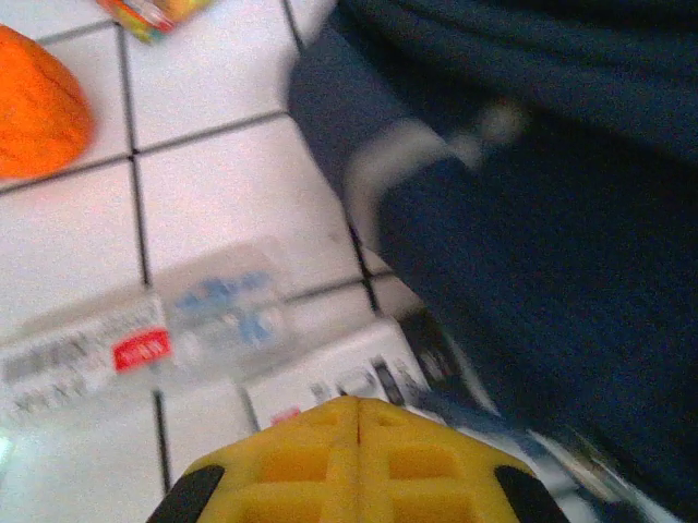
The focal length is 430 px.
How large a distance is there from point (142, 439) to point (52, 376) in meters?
0.045

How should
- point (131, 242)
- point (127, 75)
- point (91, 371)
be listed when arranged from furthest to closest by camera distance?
1. point (127, 75)
2. point (131, 242)
3. point (91, 371)

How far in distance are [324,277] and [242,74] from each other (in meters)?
0.127

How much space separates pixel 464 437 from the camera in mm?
73

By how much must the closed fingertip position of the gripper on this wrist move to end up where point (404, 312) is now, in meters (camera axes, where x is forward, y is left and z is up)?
(0.090, -0.023, 0.014)

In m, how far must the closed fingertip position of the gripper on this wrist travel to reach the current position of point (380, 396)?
0.078

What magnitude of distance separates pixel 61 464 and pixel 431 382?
0.156 m

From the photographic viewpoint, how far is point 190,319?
188 mm

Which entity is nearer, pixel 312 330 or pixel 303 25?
pixel 312 330

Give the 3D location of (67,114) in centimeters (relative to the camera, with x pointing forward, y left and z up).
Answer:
(20.6, 13.5, 7.2)

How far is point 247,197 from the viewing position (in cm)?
21.1

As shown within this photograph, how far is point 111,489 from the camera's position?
17.2 centimetres

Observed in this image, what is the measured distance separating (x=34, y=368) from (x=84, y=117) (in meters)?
0.125

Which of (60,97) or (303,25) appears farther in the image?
(303,25)

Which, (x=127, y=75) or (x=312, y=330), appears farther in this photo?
(x=127, y=75)

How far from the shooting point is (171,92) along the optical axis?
0.776 ft

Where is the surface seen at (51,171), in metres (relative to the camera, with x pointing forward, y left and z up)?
(0.218, 0.151, 0.047)

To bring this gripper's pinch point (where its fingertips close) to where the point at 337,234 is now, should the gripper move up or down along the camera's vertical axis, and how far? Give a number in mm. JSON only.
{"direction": "up", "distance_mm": 48}

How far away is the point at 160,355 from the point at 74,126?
0.409ft

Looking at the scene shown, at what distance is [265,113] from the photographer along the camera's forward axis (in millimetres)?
226

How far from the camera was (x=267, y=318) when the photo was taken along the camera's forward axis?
0.602 ft

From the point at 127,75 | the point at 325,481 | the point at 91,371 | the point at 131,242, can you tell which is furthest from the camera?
the point at 127,75

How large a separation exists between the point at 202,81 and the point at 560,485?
255 mm

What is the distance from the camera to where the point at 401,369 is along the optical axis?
17.4 centimetres

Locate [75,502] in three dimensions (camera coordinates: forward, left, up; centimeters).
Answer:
(17.2, 10.9, -9.6)

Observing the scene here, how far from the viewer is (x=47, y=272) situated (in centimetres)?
20.7

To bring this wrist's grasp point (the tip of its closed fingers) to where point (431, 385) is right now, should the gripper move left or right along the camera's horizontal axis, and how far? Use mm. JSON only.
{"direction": "right", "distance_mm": 32}
